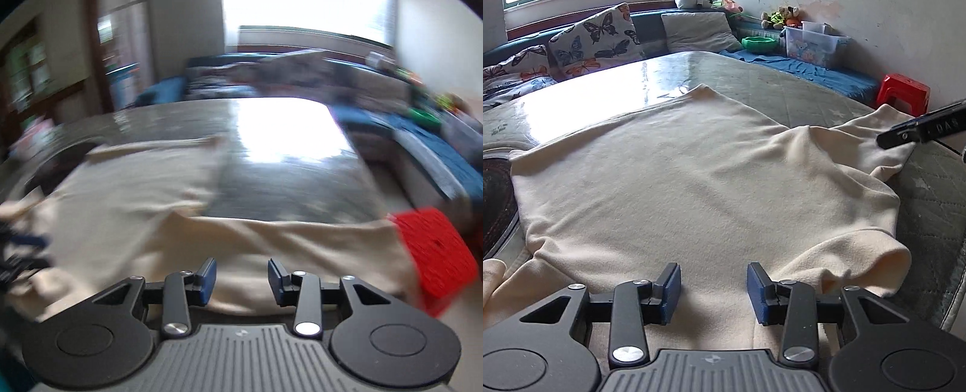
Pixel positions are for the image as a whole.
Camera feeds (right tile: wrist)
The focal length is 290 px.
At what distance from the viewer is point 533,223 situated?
185 millimetres

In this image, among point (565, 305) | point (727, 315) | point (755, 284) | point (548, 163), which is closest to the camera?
point (565, 305)

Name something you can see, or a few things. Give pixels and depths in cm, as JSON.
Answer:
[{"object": "desk", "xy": [811, 95], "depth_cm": 44.2}]

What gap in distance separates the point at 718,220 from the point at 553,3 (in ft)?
9.013

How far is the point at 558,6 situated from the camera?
1.836 m

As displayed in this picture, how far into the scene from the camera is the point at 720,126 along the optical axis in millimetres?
326

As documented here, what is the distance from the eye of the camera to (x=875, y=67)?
1.724 metres

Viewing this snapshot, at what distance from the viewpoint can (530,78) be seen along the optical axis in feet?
4.517

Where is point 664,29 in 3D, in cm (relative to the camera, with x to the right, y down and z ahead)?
(-44.9, -129.1, 195.9)

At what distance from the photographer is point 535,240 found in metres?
0.170

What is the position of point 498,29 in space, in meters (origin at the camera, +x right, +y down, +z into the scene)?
(-1.481, -1.122, 1.257)

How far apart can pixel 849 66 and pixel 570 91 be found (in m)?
2.032

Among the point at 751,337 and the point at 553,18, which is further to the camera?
the point at 553,18

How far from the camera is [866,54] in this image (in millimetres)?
1727

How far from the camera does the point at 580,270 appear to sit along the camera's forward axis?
0.155 meters

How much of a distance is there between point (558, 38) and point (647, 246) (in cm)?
193.7

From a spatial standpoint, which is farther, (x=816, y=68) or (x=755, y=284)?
(x=816, y=68)

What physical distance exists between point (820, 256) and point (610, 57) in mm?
1972
